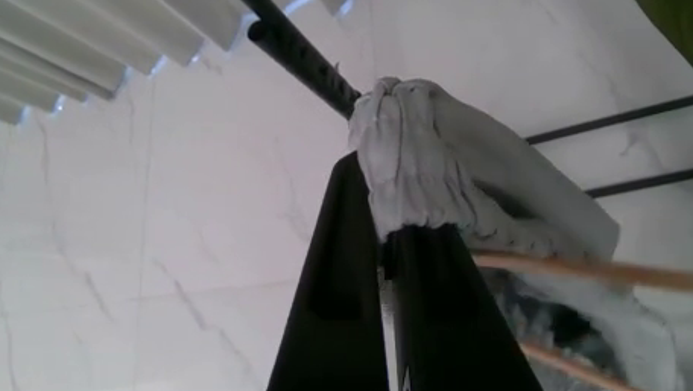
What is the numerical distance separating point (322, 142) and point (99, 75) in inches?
36.27

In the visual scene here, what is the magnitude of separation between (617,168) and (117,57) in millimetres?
1509

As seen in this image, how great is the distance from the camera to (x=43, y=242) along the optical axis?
1748 mm

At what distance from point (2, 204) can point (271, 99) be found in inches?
50.50

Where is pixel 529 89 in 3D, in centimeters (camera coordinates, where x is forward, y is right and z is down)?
(114.8, 42.7, -24.8)

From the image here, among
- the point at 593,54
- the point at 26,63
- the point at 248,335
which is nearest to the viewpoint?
the point at 593,54

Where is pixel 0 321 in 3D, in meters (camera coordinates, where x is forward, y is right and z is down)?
(1.709, -1.230, 0.450)

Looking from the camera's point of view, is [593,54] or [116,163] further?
[116,163]

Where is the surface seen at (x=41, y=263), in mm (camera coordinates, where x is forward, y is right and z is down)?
(1718, -1088, 245)

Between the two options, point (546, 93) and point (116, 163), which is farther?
point (116, 163)

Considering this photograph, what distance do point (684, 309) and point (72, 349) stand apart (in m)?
1.635

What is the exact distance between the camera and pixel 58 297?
5.347 ft

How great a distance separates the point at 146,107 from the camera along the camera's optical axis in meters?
1.709

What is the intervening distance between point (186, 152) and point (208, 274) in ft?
1.369

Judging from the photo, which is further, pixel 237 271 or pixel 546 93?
pixel 237 271

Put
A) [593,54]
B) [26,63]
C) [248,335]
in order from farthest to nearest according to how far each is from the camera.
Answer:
1. [26,63]
2. [248,335]
3. [593,54]

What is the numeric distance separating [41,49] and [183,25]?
45.9cm

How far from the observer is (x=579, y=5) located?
1.149m

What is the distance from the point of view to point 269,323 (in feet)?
4.222

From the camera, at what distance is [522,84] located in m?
1.158

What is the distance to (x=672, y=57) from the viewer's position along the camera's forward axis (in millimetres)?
1034

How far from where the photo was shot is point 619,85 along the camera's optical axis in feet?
3.499

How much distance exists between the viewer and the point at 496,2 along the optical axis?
4.067 feet
